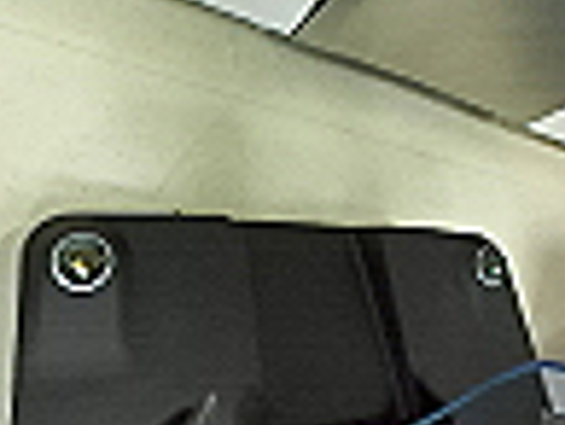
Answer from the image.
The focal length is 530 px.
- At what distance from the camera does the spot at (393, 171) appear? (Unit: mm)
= 1100
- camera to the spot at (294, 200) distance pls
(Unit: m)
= 0.96
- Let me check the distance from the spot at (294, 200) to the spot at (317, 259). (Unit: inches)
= 12
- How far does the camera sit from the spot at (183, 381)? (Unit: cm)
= 50
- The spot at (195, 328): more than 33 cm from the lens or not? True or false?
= True.
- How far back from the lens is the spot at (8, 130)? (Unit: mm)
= 768
